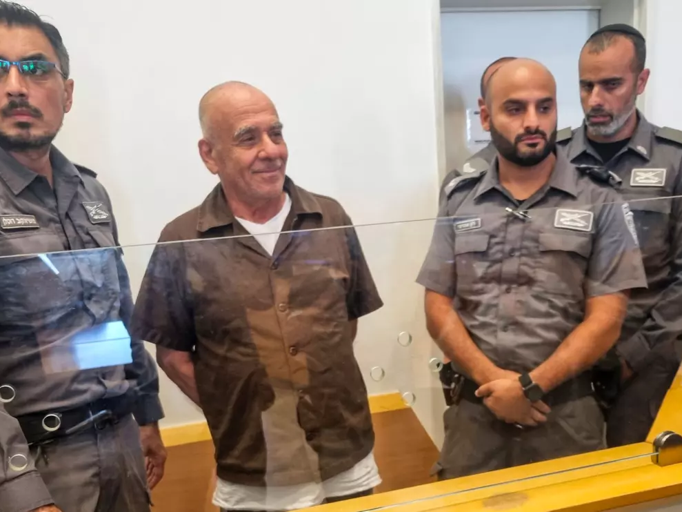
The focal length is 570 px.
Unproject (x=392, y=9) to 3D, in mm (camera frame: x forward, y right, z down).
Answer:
(1880, 171, -812)

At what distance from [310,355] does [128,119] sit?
1142 millimetres

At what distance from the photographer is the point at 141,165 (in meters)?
1.79

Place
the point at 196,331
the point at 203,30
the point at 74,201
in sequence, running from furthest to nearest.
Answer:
the point at 203,30
the point at 74,201
the point at 196,331

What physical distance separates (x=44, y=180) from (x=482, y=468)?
1.04 m

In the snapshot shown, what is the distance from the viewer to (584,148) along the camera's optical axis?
1.56 m

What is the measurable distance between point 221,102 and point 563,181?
2.54ft

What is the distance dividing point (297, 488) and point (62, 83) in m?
1.03

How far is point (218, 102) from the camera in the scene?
4.37 feet

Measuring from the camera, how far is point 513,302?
1.03 metres

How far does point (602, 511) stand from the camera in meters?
0.92

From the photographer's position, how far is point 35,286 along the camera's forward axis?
89cm

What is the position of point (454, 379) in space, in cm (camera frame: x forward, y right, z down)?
(105, 21, 23)

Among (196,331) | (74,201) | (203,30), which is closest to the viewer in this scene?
(196,331)

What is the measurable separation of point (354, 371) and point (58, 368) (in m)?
0.48

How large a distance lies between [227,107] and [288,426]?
733 millimetres

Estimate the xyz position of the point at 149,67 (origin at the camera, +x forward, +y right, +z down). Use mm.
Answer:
(1755, -580, -572)

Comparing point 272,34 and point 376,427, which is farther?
point 272,34

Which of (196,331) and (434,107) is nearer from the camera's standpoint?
(196,331)

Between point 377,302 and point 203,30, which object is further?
point 203,30

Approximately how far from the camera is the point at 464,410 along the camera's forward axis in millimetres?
1051

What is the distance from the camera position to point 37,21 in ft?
4.21

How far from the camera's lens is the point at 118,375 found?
3.10 feet
